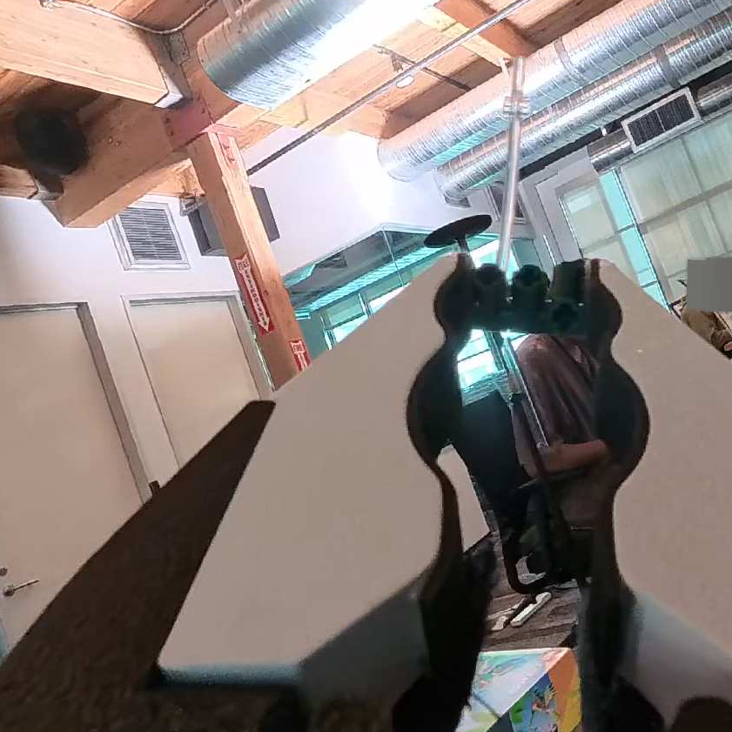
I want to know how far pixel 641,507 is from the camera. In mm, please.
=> 75 mm
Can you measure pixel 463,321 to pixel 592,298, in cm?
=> 2.6 cm
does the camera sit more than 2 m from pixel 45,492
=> Yep
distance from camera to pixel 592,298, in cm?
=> 11.5 cm
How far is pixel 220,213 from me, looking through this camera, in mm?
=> 4135 mm
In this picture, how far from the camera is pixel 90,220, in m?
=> 4.895 m
